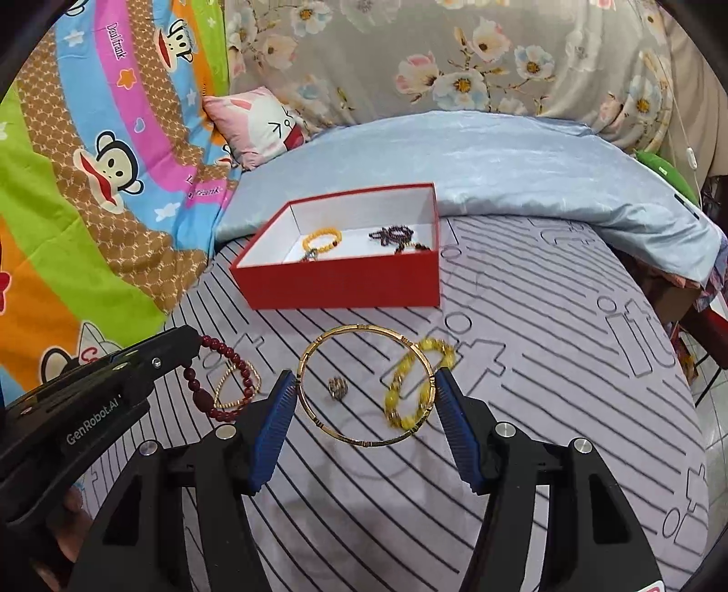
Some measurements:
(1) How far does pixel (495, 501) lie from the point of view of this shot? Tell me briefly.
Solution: The camera sees pixel (495, 501) at a depth of 4.8 cm.
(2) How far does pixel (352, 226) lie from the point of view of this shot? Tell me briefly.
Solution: The camera sees pixel (352, 226) at a depth of 42.6 cm.
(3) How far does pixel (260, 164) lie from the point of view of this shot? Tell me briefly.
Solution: The camera sees pixel (260, 164) at a depth of 84.0 cm.
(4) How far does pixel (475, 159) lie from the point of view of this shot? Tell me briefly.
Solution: The camera sees pixel (475, 159) at a depth of 51.2 cm.
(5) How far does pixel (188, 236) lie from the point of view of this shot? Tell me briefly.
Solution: The camera sees pixel (188, 236) at a depth of 47.5 cm.
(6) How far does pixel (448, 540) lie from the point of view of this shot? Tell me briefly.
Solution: The camera sees pixel (448, 540) at a depth of 12.7 cm.
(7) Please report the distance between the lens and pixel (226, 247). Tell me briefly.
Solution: The depth of pixel (226, 247) is 49.2 cm.
